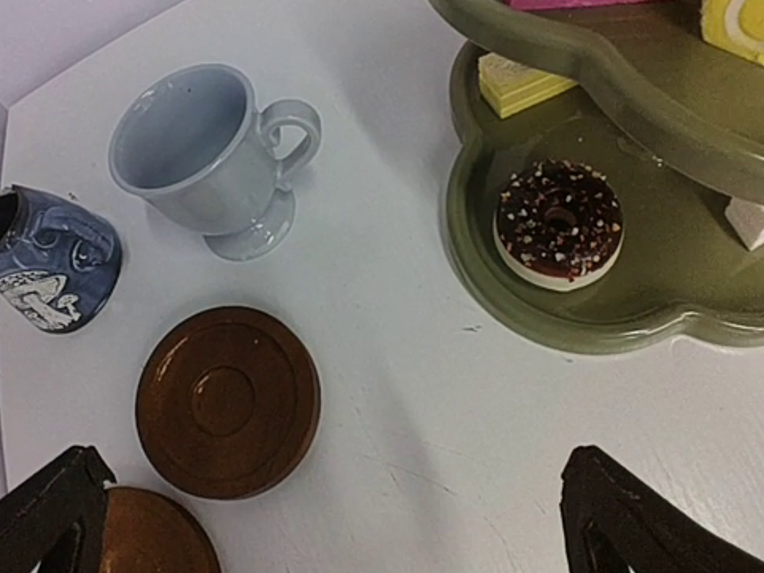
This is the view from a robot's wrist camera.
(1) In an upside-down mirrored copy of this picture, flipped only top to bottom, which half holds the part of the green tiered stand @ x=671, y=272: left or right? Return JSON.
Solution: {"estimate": "right"}
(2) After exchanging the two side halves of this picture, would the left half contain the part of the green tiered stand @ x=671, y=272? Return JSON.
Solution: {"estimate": "yes"}
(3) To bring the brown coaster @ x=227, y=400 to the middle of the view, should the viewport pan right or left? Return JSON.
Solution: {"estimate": "left"}
